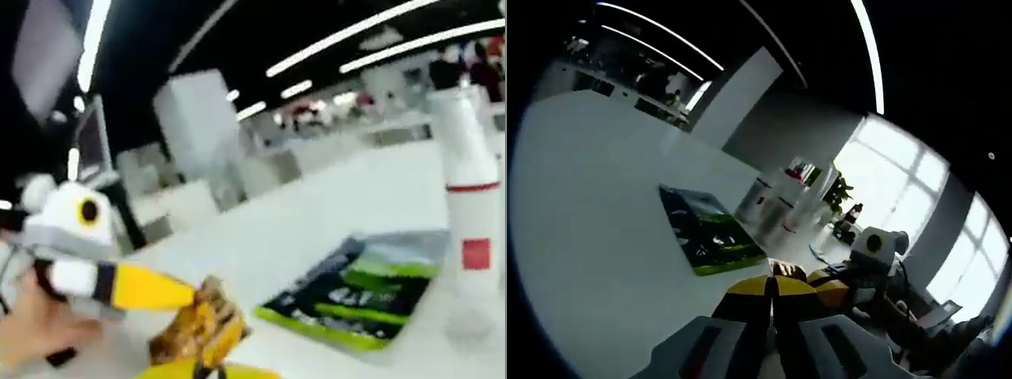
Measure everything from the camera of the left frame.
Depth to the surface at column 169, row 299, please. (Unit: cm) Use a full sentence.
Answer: The depth of the surface at column 169, row 299 is 15.6 centimeters.
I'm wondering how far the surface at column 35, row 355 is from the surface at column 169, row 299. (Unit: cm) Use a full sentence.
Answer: As the crow flies, the surface at column 169, row 299 to the surface at column 35, row 355 is 16.3 centimeters.
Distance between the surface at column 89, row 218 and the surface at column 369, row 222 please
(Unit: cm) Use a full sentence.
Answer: The real-world distance between the surface at column 89, row 218 and the surface at column 369, row 222 is approximately 30.9 centimeters.
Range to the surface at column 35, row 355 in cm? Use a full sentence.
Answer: The picture puts the surface at column 35, row 355 at a depth of 17.1 centimeters.
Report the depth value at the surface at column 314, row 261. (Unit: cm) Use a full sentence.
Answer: The surface at column 314, row 261 is at a depth of 27.4 centimeters.
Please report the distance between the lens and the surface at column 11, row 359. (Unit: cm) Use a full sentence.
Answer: The surface at column 11, row 359 appears at a camera distance of 15.6 centimeters.
